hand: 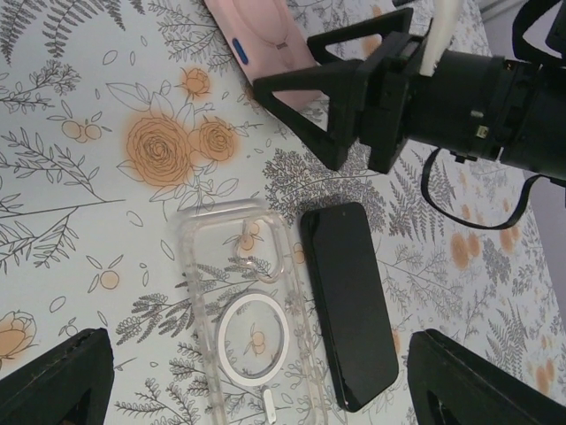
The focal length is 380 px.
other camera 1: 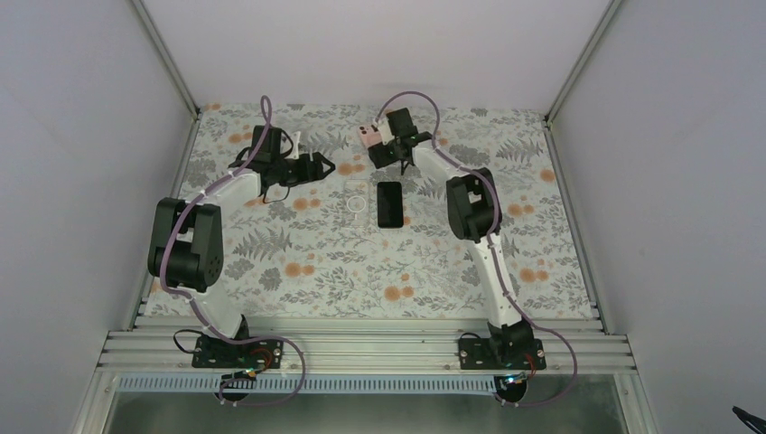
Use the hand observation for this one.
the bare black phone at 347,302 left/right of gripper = Right
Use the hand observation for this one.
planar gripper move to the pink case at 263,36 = Right 0.1 cm; up 6.9 cm
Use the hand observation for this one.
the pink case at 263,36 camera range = 27.2 cm
